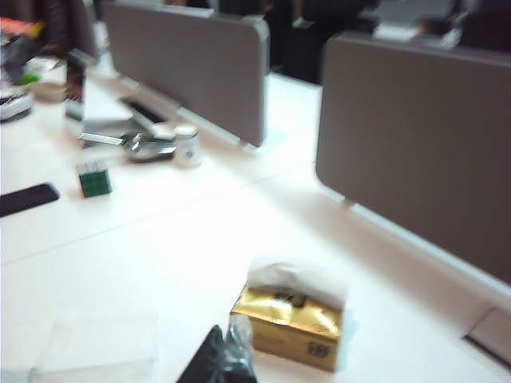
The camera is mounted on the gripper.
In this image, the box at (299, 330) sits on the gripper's right.
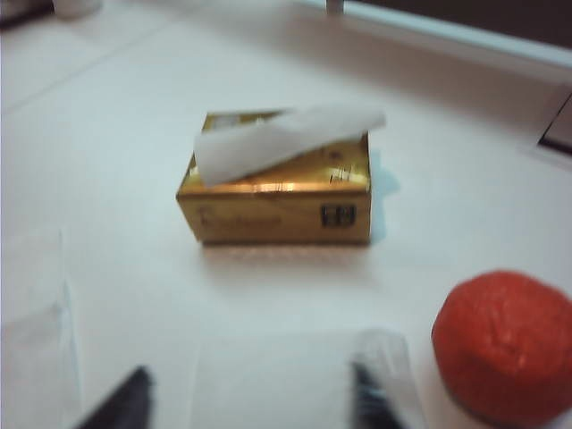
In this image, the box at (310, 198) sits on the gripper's right.
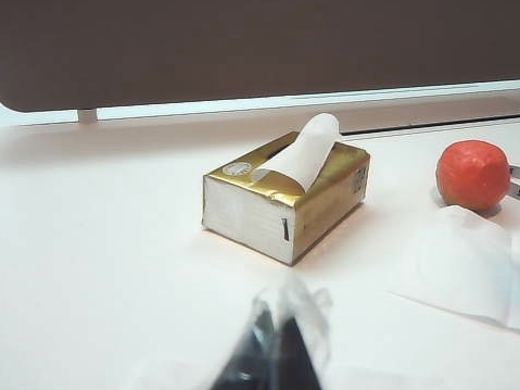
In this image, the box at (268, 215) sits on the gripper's left.
